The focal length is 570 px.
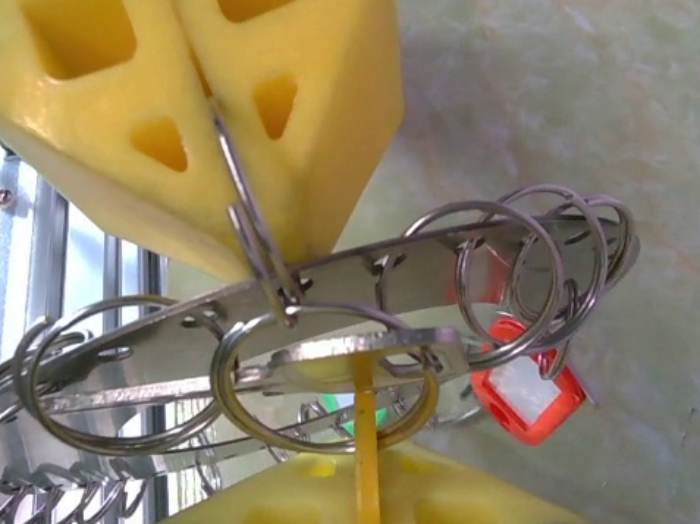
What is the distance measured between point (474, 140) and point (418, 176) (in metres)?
0.04

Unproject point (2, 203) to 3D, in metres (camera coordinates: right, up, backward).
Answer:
(-0.193, 0.033, -0.317)

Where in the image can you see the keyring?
(391, 260)

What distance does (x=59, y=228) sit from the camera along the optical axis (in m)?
0.31

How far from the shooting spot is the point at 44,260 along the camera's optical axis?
304 mm

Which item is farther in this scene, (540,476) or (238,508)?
(540,476)

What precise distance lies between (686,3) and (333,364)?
39.9 centimetres

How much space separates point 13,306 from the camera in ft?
0.96

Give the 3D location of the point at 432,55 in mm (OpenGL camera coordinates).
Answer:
(51, 129, -350)

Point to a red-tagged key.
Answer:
(530, 397)

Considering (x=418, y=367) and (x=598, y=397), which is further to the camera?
(x=598, y=397)

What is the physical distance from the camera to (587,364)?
0.26 metres

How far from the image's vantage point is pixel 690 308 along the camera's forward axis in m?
0.27

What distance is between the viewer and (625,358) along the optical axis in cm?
26.1

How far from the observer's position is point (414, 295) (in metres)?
0.08

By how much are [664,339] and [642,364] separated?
1.7 centimetres

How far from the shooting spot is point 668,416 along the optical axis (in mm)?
249

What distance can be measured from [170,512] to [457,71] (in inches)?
11.06

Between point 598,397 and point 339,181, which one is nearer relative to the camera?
point 339,181
